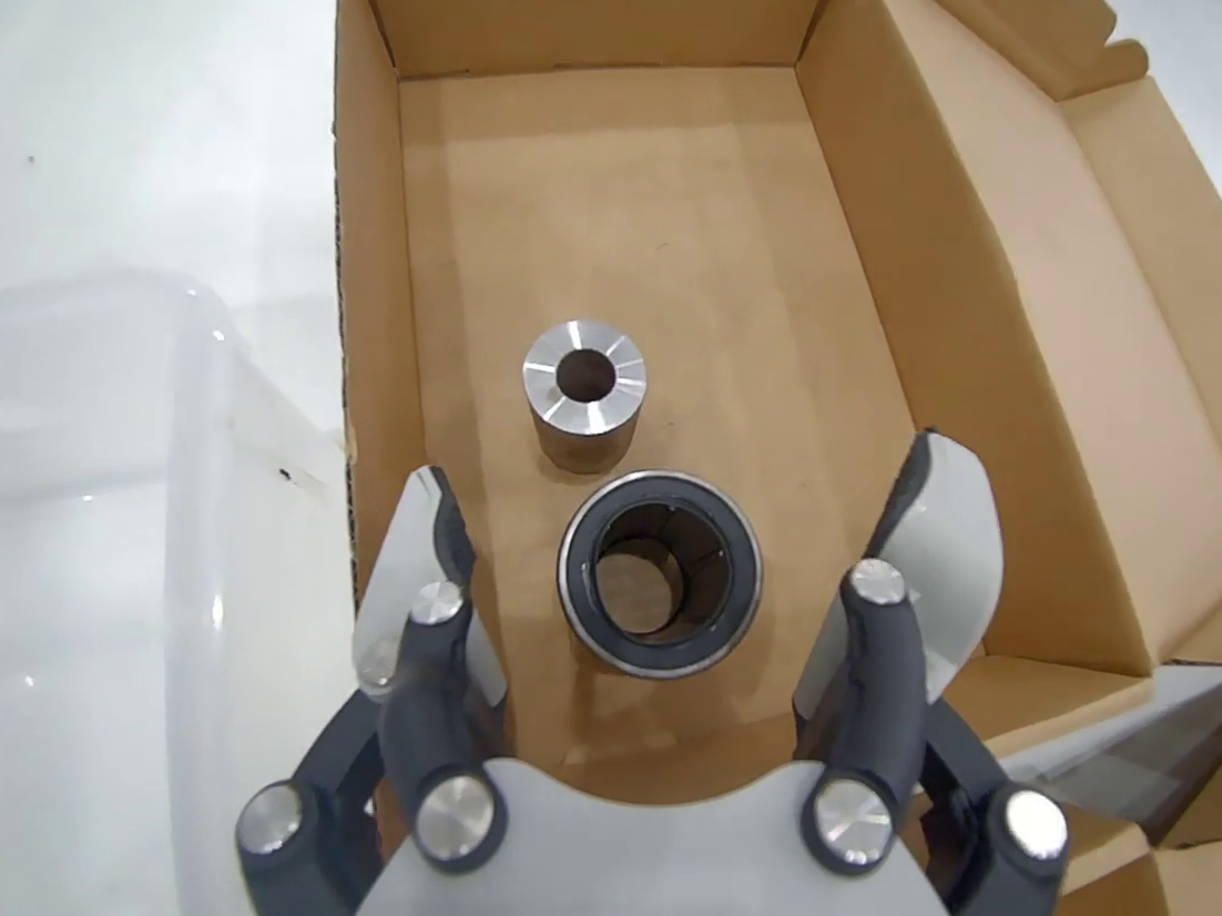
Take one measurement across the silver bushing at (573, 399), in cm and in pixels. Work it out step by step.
True span ≈ 3.6 cm
Endpoints: (532, 413), (647, 376)
Span in pixels = √((647 − 532)² + (413 − 376)²) = 121 px
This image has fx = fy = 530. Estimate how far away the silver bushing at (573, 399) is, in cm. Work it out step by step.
Depth = focal length × true span / span in pixels = 530 × 3.6 / 121 = 15.8 cm
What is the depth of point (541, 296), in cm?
21.9
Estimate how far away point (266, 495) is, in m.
0.124
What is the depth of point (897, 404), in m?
0.227
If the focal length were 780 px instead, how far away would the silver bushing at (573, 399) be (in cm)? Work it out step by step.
Depth = focal length × true span / span in pixels = 780 × 3.6 / 121 = 23.2 cm
